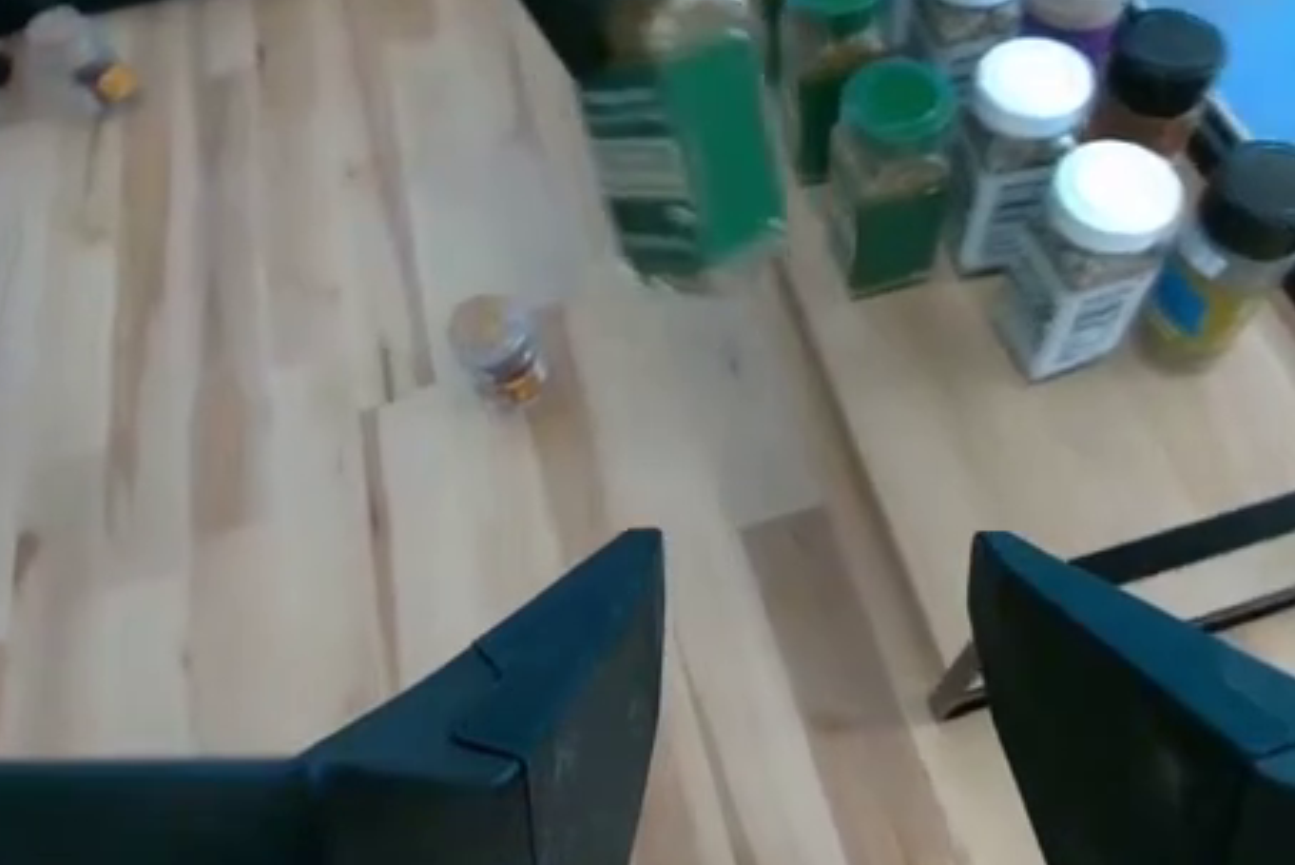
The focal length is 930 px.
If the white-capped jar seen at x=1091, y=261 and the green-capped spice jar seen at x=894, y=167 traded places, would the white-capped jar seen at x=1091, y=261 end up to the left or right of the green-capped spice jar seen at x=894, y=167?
Left
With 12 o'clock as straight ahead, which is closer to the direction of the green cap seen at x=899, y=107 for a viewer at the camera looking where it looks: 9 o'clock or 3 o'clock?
3 o'clock
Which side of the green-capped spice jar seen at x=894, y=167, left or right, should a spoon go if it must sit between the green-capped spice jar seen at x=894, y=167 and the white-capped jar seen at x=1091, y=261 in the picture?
Right
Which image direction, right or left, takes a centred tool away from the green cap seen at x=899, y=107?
Left
